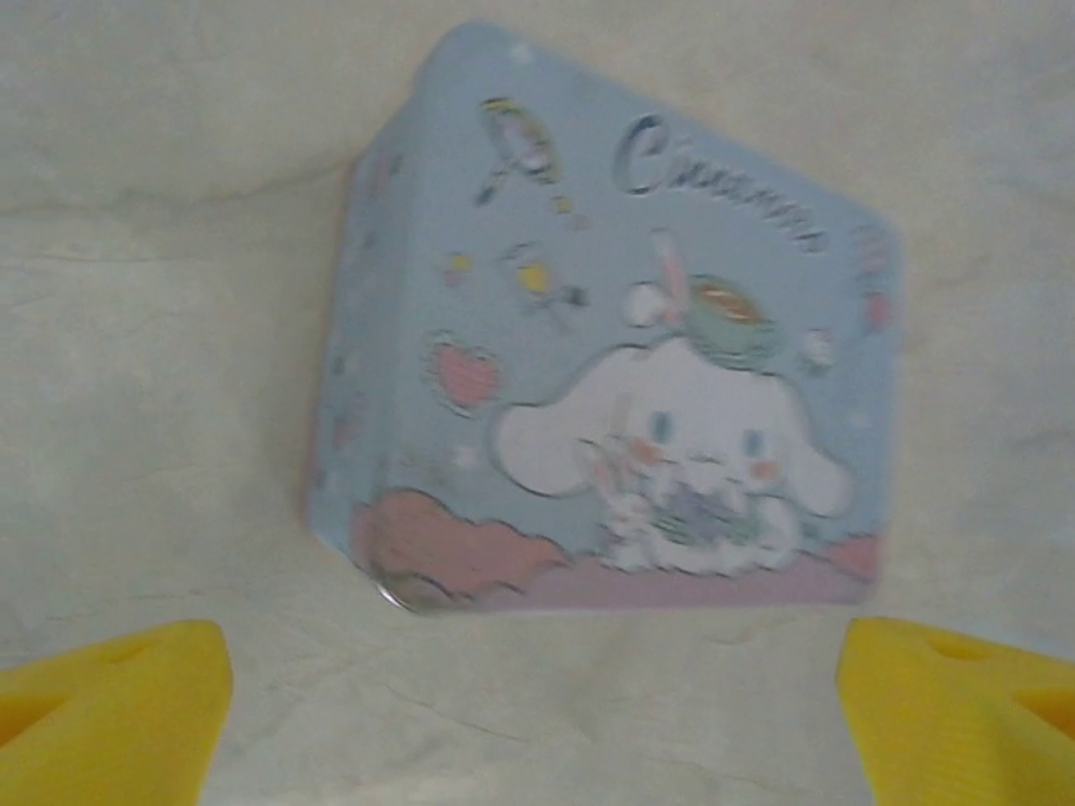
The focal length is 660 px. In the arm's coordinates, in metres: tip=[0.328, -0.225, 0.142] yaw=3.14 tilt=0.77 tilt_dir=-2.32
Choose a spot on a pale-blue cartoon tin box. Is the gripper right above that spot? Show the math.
Pale-blue cartoon tin box: at (610, 361)
Spot straight below the gripper: (407, 600)
Error right in the picture ≈ 0.051 m
Error up in the picture ≈ 0.050 m
Picture right, in the arm's axes = (cos(yaw), sin(yaw)) = (cos(3.14), sin(3.14)) = (-1.000, 0.002)
Picture up, in the arm's axes = (-sin(yaw), cos(yaw)) = (-0.002, -1.000)
Move = error right × picture right + error up × picture up = 0.051 × (-1.000, 0.002) + 0.050 × (-0.002, -1.000) = (-0.051, -0.050) m
Goal = tip + move = (0.328, -0.225) + (-0.051, -0.050) = (0.277, -0.275) m
Distance to move = √((-0.051)² + (-0.050)²) = 0.071 m
Lined up (within 0.02 m)? 0.071 ≥ 0.02, so no
